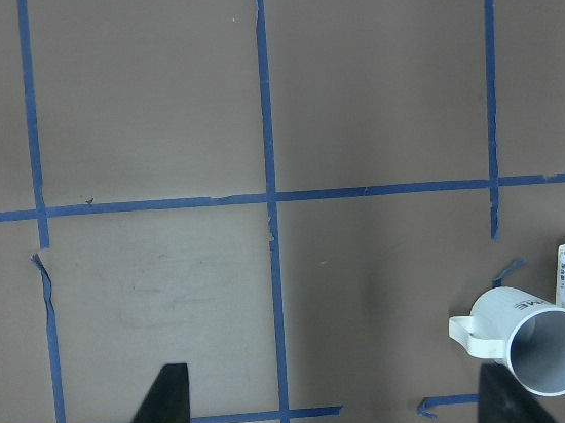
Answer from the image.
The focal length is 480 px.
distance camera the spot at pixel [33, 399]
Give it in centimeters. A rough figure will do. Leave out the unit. 52
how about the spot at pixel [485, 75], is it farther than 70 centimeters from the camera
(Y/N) N.
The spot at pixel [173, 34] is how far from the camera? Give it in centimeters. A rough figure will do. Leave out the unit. 49
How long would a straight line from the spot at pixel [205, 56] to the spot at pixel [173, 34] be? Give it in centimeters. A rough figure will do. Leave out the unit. 4
